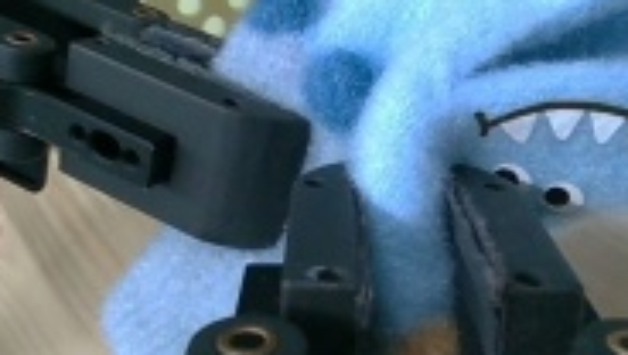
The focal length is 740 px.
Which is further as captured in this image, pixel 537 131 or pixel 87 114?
pixel 87 114

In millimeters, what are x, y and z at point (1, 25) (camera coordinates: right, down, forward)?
(-51, -25, 123)

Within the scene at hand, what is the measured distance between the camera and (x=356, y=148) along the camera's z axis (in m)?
0.10

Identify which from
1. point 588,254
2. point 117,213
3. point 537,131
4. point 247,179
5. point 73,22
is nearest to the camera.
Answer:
point 537,131

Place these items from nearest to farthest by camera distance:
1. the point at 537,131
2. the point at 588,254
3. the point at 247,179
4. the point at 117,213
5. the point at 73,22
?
1. the point at 537,131
2. the point at 247,179
3. the point at 73,22
4. the point at 588,254
5. the point at 117,213

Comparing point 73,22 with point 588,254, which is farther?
point 588,254

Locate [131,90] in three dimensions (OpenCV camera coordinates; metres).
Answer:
(-0.029, -0.014, 0.118)

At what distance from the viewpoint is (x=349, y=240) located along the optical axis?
0.08 meters

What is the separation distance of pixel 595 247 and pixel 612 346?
14.1cm

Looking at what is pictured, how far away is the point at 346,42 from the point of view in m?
0.10

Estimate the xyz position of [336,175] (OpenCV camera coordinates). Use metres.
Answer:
(0.003, 0.000, 0.097)

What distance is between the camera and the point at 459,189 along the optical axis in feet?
0.29

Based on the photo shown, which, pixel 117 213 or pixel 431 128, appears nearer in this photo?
pixel 431 128

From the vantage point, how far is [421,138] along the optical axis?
9.2cm

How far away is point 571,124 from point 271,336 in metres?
0.05

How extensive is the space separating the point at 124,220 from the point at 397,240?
0.766ft

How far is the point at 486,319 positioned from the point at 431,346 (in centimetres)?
1.3

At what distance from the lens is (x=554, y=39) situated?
9.1 centimetres

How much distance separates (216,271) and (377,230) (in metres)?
0.04

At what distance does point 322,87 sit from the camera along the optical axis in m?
0.10

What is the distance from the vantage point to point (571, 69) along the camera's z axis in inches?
3.42

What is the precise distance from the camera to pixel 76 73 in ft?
0.40

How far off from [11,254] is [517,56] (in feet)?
0.98
